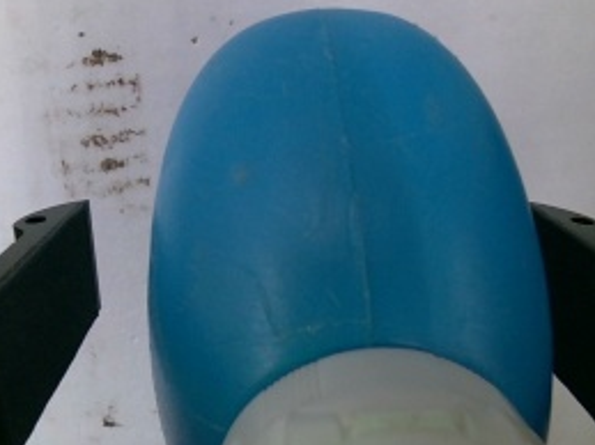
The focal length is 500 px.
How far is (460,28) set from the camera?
0.207 m

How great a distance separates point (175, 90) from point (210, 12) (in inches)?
1.36

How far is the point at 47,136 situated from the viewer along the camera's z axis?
0.684 ft

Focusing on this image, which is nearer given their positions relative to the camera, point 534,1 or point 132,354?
point 534,1

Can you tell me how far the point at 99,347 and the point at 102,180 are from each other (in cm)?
8.4

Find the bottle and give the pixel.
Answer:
(343, 225)

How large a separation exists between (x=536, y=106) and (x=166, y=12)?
15.9cm

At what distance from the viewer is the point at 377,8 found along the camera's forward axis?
0.203 m

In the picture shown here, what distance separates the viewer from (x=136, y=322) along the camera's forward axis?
0.774ft

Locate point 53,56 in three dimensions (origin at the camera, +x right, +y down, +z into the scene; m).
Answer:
(-0.102, -0.070, 0.199)

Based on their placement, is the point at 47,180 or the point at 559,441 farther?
the point at 559,441

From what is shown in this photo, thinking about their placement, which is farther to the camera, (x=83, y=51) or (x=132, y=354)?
(x=132, y=354)

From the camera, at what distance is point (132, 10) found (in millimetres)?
196

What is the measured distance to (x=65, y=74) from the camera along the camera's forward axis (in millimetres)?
202

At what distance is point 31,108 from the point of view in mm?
205

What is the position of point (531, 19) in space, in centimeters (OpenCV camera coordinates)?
(9.4, -8.2, 20.8)

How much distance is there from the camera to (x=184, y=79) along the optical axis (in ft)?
0.674

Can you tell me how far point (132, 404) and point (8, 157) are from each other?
135 mm
